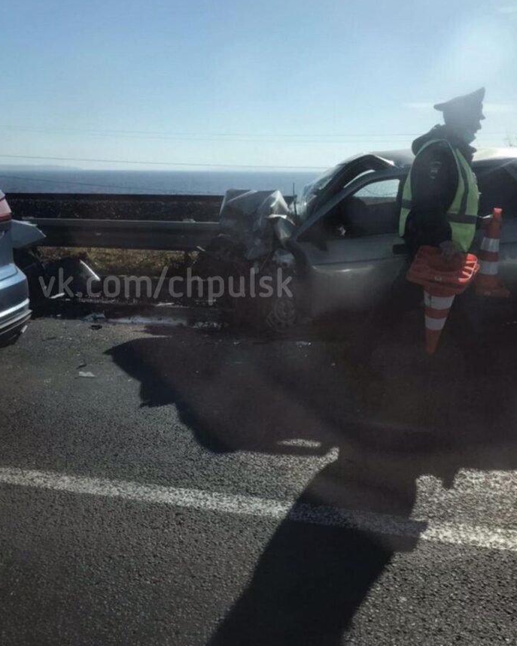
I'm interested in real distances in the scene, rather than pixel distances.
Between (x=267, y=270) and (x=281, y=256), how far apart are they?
0.24 m

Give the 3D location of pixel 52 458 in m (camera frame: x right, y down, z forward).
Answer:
(-1.16, 0.76, 4.18)

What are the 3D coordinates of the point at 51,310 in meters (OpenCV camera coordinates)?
(-2.23, -0.13, 8.01)

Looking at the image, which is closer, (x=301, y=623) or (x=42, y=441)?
(x=301, y=623)

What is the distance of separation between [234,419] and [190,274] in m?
3.85

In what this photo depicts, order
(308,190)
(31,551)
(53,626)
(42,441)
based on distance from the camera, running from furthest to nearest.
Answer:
(308,190) > (42,441) > (31,551) > (53,626)

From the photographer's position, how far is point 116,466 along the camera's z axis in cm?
406

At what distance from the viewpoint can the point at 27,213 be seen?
46.5 ft

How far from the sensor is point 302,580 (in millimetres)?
2999

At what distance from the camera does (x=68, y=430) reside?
4577mm

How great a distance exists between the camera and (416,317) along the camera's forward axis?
19.5 feet

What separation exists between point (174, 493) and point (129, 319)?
160 inches

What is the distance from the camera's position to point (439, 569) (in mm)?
3046

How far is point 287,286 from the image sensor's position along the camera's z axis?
266 inches

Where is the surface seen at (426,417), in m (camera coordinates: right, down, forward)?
(1.05, 0.59, 4.67)

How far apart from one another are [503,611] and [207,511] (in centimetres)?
139

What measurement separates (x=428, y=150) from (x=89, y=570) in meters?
3.27

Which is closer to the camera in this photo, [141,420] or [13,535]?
[13,535]

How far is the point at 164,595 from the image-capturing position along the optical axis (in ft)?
9.56

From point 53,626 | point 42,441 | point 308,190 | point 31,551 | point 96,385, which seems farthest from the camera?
point 308,190

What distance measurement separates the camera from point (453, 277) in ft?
15.9

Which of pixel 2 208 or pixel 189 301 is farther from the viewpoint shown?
pixel 189 301

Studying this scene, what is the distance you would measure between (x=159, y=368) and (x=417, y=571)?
3.22m
